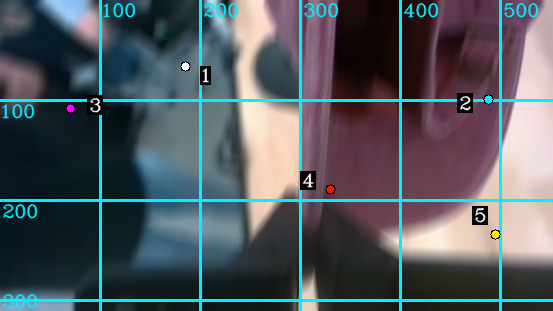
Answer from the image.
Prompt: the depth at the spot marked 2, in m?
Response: 0.170

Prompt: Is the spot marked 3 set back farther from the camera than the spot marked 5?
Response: yes

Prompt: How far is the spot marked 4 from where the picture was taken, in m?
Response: 0.166

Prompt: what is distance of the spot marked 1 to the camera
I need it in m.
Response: 2.262

